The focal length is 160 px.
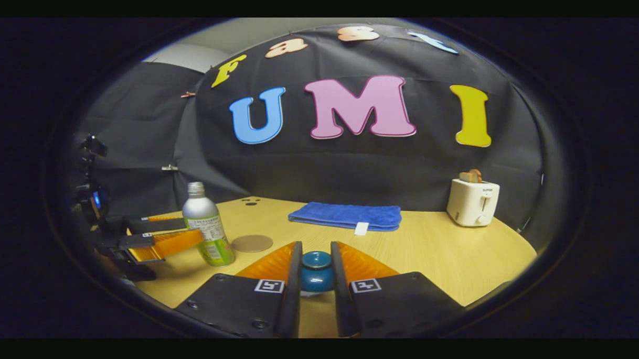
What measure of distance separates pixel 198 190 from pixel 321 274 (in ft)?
0.71

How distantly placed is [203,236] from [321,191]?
44.5 centimetres

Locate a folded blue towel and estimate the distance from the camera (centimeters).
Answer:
(346, 216), 45.8 centimeters

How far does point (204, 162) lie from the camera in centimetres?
69.4

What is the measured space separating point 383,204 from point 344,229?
19.3 cm

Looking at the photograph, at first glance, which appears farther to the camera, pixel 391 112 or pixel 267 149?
pixel 267 149

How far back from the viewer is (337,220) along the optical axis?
42.6 centimetres

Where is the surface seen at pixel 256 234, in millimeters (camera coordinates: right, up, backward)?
(-158, -154, -352)

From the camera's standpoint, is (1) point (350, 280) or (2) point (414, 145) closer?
(1) point (350, 280)

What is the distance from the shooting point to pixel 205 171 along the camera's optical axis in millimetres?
700

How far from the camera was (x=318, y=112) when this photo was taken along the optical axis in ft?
1.55

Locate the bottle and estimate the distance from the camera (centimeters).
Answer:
(210, 233), 18.7 centimeters

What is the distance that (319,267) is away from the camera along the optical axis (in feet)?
0.33

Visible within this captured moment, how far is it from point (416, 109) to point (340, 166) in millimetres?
343

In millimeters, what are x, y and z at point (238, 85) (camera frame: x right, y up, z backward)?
(-367, 516, -522)

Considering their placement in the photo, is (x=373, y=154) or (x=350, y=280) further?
(x=373, y=154)

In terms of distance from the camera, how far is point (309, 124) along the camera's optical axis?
1.642ft

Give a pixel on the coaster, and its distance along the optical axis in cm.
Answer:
(252, 243), 30.4 cm

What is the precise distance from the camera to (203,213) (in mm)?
182

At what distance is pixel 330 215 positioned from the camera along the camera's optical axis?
0.47 m

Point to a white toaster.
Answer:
(472, 202)
